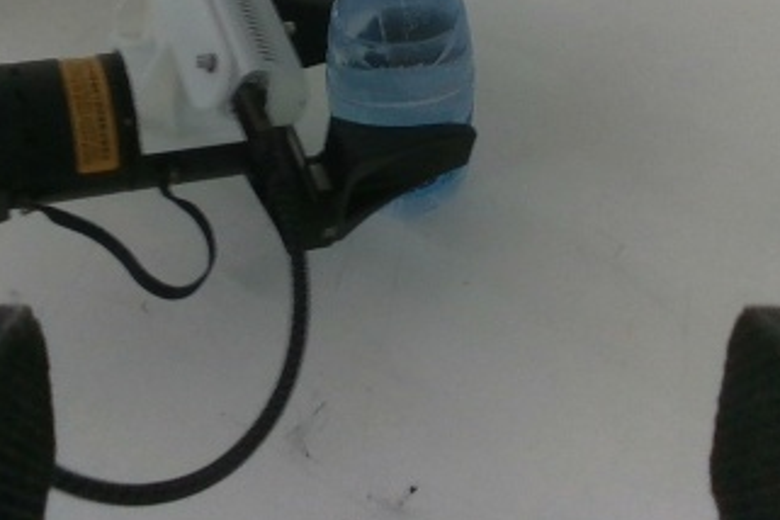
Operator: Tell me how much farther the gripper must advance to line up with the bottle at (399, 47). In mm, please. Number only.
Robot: 314
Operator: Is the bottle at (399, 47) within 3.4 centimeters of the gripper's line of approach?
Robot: no
